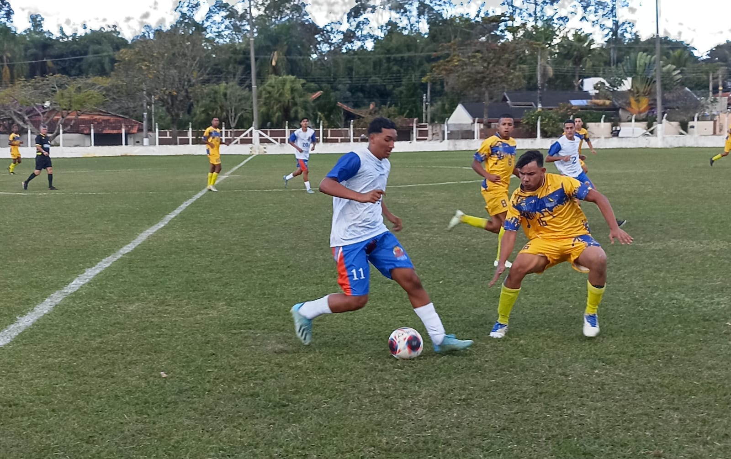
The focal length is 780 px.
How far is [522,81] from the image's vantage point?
2355 inches

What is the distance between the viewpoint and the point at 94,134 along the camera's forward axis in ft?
191

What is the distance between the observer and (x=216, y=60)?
67.8 metres

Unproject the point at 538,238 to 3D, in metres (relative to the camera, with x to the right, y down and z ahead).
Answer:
(1.31, 0.07, 5.90)

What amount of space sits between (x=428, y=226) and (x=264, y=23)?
2742 inches

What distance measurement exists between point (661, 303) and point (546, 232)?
5.08 feet

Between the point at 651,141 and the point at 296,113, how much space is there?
87.0ft

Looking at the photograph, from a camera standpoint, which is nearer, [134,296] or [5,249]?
[134,296]

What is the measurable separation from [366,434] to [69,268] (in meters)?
5.58

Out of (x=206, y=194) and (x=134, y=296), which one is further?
(x=206, y=194)

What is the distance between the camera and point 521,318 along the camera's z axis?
629 cm

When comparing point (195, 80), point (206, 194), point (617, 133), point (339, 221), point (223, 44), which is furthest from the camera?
point (223, 44)

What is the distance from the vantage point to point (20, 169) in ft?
101

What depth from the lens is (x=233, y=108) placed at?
60.2m

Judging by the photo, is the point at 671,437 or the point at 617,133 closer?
the point at 671,437

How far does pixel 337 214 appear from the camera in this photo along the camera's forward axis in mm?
5398

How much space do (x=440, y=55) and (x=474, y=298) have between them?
67.1m

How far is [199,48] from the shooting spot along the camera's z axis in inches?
2409

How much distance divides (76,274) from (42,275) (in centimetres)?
35

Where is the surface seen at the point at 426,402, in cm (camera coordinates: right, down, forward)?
(34, 98, 443)

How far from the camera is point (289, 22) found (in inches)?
3100

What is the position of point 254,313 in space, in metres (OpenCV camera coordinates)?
(-0.93, 0.70, 6.54)

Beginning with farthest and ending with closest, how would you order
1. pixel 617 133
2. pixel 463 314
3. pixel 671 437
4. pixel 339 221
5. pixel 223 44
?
pixel 223 44, pixel 617 133, pixel 463 314, pixel 339 221, pixel 671 437
